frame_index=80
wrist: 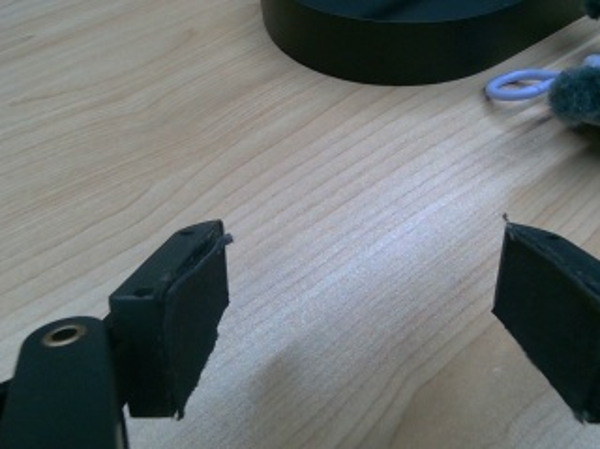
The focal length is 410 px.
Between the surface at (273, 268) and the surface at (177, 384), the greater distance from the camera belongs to the surface at (273, 268).
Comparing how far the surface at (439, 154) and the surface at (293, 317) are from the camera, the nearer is the surface at (293, 317).
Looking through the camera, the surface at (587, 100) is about 123 mm away.
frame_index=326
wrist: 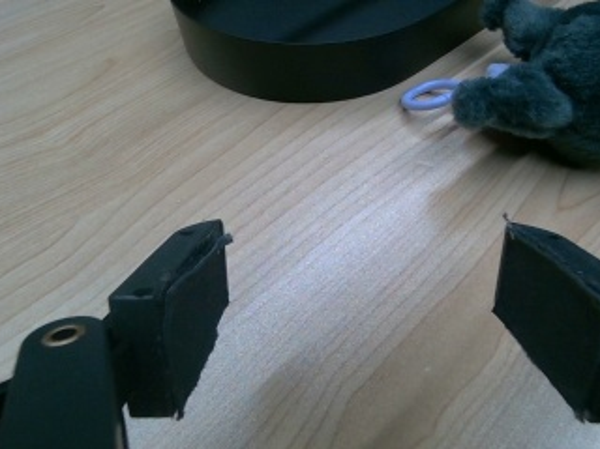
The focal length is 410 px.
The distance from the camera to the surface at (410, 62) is 195 mm.
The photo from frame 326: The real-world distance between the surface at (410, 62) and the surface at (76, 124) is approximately 163 mm.
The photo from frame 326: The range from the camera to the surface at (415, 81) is 199 mm.
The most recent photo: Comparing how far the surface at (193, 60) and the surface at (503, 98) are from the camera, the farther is the surface at (193, 60).
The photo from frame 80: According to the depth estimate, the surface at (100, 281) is 143 mm from the camera.
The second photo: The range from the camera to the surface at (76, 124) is 198 mm.
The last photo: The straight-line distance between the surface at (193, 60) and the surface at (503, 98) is 156 mm.
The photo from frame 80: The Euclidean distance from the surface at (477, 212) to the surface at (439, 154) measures 30 mm.
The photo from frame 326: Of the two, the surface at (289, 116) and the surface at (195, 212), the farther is the surface at (289, 116).
